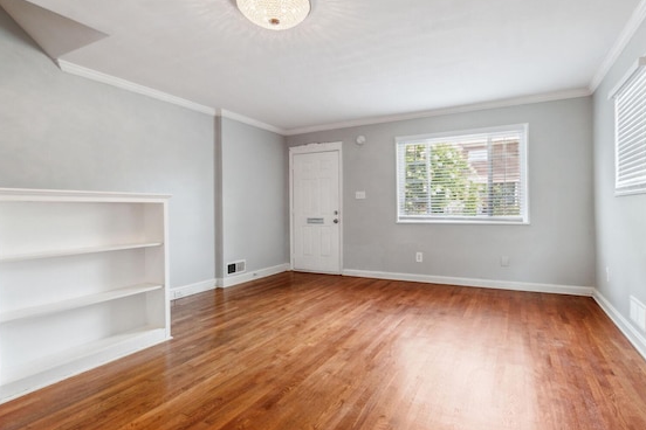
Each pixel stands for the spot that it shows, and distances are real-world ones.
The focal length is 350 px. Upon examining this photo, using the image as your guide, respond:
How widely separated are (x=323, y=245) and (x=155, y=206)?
314 cm

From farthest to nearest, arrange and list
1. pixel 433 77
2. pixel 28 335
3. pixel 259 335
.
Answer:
pixel 433 77 > pixel 259 335 > pixel 28 335

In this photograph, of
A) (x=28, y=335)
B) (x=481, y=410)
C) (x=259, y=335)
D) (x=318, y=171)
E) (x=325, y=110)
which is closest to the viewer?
(x=481, y=410)

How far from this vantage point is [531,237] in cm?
420

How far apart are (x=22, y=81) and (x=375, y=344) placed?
3688 mm

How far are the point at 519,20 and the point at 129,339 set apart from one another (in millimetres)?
3741

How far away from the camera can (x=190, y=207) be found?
453 centimetres

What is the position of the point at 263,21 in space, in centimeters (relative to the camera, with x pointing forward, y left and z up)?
(240, 39, 131)

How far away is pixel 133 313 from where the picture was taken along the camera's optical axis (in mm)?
2983

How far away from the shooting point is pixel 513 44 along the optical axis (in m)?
2.83

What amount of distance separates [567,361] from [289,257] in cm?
443

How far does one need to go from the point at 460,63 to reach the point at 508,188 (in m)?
1.94

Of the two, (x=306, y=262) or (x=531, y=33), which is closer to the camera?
(x=531, y=33)

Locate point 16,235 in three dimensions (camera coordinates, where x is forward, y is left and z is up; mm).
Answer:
(2329, 1956, -134)

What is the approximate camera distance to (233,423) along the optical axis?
174 cm

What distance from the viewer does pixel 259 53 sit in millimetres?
3062

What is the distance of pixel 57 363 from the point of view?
2296 mm

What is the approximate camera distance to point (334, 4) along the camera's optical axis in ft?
7.62

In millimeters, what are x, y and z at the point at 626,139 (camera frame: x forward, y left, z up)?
(2792, -2561, 636)

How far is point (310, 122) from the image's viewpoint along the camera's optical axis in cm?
545

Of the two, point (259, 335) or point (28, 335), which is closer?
point (28, 335)

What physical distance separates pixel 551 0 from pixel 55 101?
13.5 ft

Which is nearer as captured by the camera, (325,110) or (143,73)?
(143,73)
